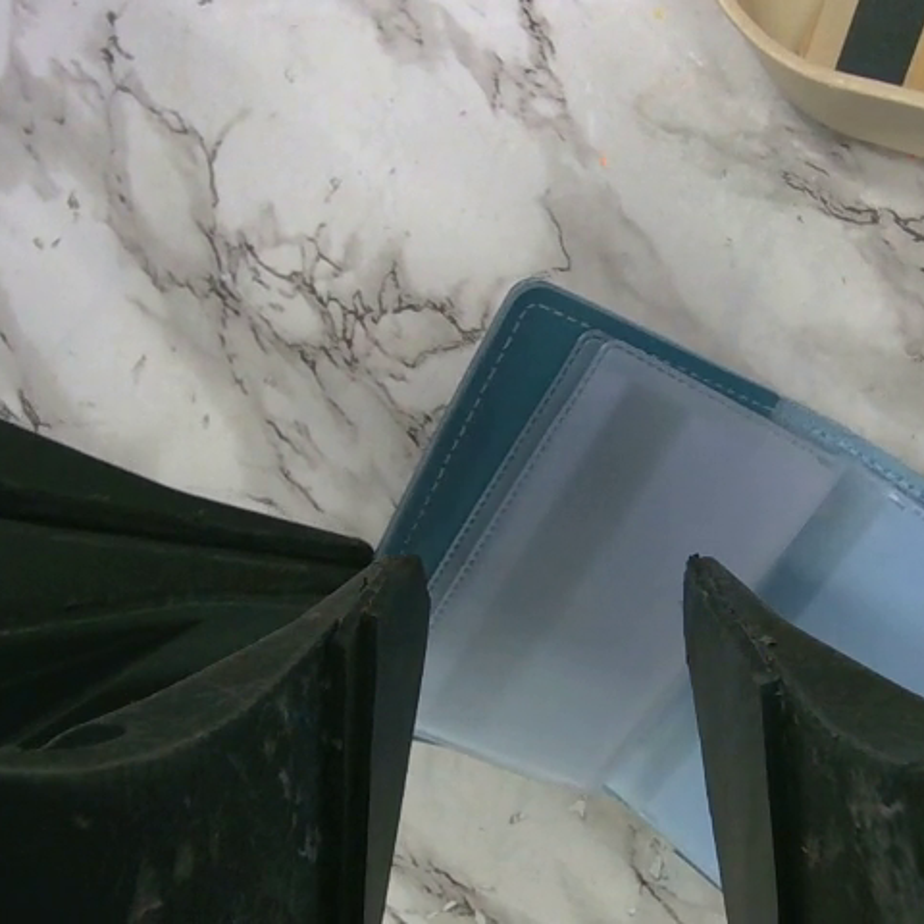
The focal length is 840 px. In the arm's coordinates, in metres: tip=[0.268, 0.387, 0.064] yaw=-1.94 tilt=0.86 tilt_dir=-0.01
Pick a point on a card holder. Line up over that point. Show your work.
Card holder: pixel (618, 461)
Where the gripper would land: (571, 563)
Gap right in the image ≈ 0.011 m
Gap up in the image ≈ 0.019 m
Image right, in the arm's axes = (cos(yaw), sin(yaw)) = (cos(-1.94), sin(-1.94)) = (-0.361, -0.933)
Image up, in the arm's axes = (-sin(yaw), cos(yaw)) = (0.933, -0.361)
Move = gap right × image right + gap up × image up = 0.011 × (-0.361, -0.933) + 0.019 × (0.933, -0.361) = (0.014, -0.017) m
New position = tip + move = (0.268, 0.387) + (0.014, -0.017) = (0.282, 0.370) m
Length of the move = √(0.014² + (-0.017)²) = 0.022 m
Lined up before the move (within 0.02 m)? 0.022 ≥ 0.02, so no
